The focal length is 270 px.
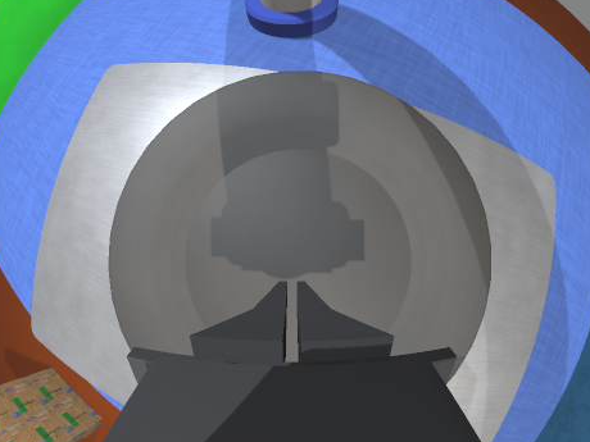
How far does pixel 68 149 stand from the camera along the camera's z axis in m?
0.20

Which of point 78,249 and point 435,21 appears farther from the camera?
point 435,21

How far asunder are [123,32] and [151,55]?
3.52 inches

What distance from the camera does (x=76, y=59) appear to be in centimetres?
22.3

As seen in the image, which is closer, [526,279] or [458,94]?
[526,279]

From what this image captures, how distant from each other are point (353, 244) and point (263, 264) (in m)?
0.06

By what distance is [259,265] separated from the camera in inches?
6.75

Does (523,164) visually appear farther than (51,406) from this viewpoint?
No

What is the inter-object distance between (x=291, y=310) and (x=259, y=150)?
0.11 meters

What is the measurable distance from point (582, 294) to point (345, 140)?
303 mm

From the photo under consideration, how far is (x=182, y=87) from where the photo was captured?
20.1 centimetres

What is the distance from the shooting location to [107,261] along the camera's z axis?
0.591 feet

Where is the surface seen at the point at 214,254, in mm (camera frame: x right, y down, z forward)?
(-54, 22, 174)

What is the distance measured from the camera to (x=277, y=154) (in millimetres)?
182

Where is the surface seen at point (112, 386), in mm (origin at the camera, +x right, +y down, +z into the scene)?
(-161, 144, 164)

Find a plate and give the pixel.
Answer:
(300, 214)

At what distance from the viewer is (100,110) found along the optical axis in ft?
0.67

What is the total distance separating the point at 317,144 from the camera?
18.1 centimetres
